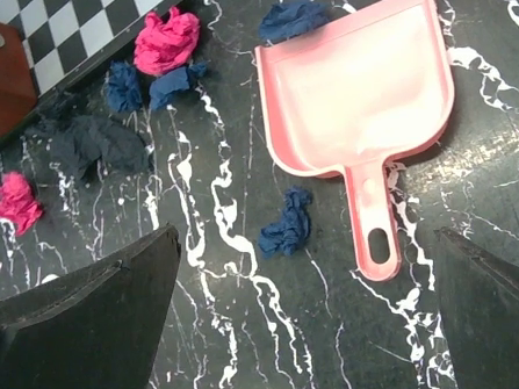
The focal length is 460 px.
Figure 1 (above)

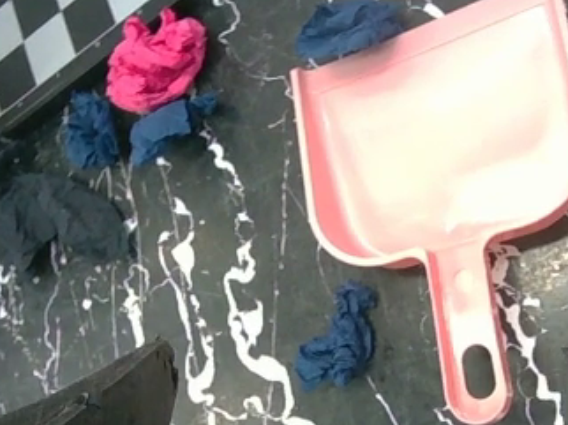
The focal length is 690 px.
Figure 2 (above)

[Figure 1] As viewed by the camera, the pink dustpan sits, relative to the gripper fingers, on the right.
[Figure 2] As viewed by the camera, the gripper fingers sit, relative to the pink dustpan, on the left.
